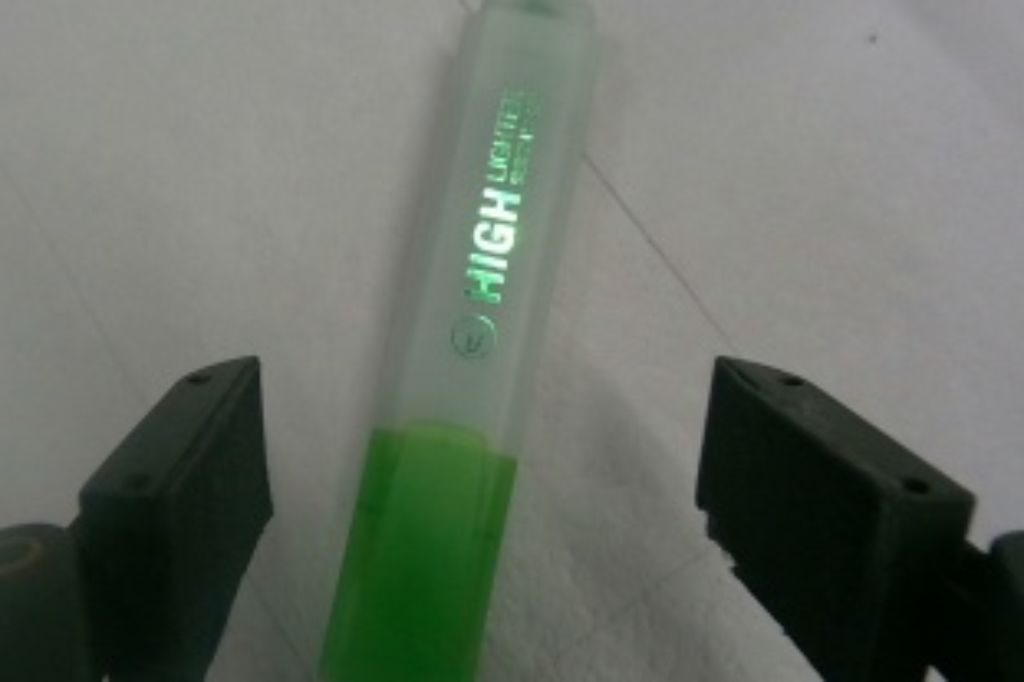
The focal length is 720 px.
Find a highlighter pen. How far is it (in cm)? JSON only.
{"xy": [465, 403], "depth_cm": 11.4}
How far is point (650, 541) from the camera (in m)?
0.123
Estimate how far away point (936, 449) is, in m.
0.124
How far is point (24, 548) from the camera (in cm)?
6.5
